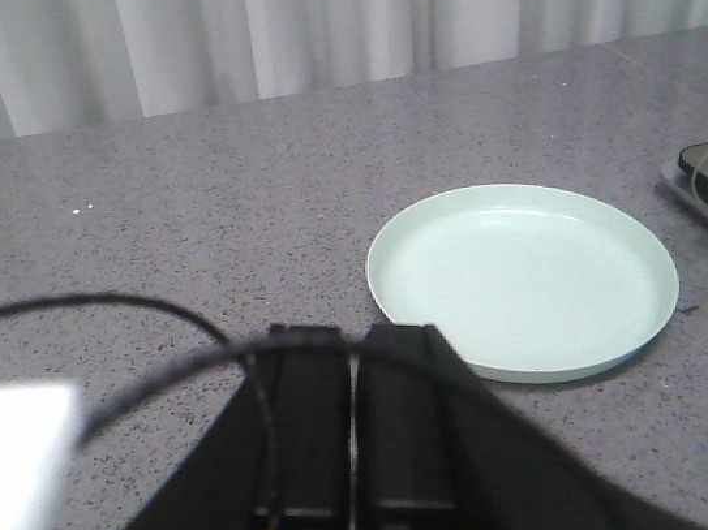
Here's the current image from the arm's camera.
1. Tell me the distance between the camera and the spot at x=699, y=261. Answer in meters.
The camera is separated from the spot at x=699, y=261 by 0.412 meters.
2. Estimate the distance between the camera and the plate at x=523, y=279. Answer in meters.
The depth of the plate at x=523, y=279 is 0.409 meters.
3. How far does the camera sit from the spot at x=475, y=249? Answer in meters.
Along the camera's viewing axis, the spot at x=475, y=249 is 0.438 meters out.
